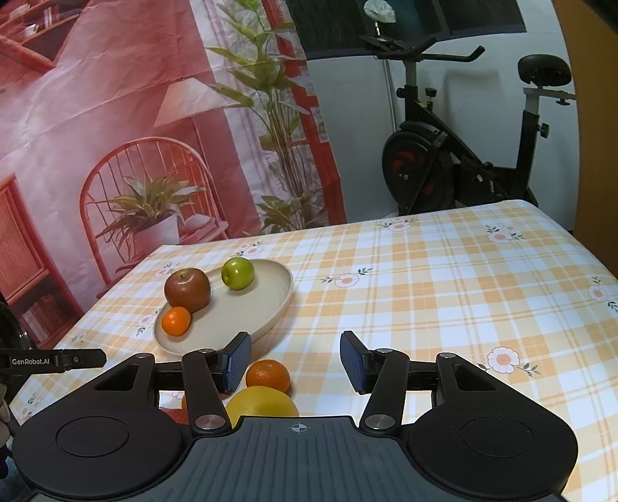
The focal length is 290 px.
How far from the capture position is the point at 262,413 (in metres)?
0.170

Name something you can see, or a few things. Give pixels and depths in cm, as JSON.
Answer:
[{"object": "red apple", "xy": [187, 289], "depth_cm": 36.5}, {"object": "green apple", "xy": [237, 273], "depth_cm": 39.2}, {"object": "beige plate", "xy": [247, 313], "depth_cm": 35.7}, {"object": "exercise bike", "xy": [464, 162], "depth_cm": 82.1}, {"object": "yellow orange", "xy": [262, 403], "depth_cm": 17.8}, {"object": "small mandarin", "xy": [176, 321], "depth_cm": 34.0}]

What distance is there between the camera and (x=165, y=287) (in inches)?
14.68

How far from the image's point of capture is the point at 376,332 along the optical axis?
0.900ft

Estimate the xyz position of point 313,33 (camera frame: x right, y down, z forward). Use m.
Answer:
(0.103, -1.349, 1.230)

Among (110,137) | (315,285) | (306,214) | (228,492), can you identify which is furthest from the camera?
(306,214)

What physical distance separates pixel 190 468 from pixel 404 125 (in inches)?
56.09

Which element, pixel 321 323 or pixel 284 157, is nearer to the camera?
pixel 321 323

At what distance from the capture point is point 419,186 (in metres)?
1.262

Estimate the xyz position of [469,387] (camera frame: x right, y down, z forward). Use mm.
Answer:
(54, 36, 72)

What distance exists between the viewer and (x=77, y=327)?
47.0 cm

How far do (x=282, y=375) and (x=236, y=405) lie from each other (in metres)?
0.061

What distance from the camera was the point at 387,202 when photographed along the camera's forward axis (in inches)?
63.86

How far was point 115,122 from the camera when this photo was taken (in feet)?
1.949

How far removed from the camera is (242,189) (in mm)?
896

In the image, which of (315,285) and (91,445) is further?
(315,285)

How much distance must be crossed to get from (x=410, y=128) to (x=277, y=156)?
2.229 feet

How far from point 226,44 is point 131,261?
0.745m
